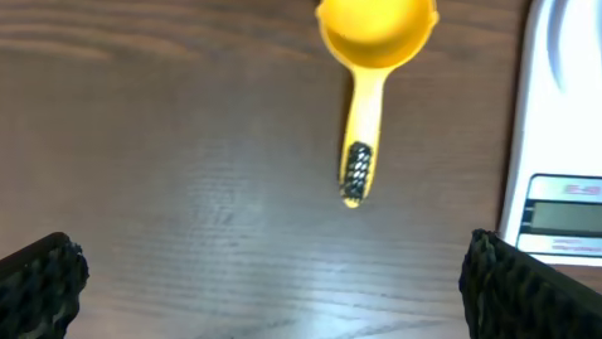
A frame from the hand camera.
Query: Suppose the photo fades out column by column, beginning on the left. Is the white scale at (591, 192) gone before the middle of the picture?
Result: no
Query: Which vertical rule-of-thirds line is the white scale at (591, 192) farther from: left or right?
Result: left
